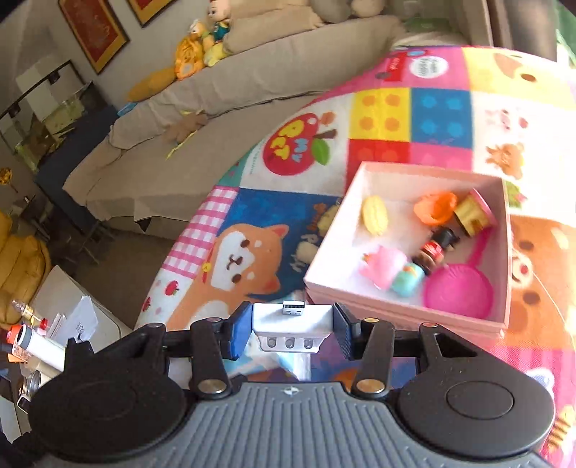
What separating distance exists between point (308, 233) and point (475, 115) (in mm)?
319

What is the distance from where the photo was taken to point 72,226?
1823mm

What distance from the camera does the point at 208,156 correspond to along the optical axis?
0.947m

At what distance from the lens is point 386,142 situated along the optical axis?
368 mm

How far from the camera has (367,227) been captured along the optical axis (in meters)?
0.344

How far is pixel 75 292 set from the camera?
793mm

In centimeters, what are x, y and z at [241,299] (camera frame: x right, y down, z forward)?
(-6.9, 7.7, 36.2)

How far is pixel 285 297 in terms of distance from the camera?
1.110 ft

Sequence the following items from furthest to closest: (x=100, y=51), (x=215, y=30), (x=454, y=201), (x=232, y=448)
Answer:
1. (x=100, y=51)
2. (x=215, y=30)
3. (x=454, y=201)
4. (x=232, y=448)

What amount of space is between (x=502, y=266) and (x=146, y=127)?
2.015 m

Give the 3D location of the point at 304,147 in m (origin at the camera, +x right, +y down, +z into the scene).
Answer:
(0.023, -0.163, 0.433)

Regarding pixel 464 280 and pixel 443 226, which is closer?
pixel 464 280

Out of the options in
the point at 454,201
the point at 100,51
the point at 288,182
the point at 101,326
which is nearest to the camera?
the point at 454,201

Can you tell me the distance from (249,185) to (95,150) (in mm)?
2053

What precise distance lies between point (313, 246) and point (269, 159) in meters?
0.195

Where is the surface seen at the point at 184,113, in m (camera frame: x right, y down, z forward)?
(-0.617, -0.753, 1.333)

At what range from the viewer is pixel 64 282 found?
0.885 meters

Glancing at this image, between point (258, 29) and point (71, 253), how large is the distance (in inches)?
91.65

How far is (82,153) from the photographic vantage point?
164.2cm

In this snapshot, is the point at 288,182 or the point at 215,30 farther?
the point at 215,30

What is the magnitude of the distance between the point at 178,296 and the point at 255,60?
1057mm

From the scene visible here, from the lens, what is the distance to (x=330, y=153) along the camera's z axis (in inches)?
16.19

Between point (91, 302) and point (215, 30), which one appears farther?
point (215, 30)
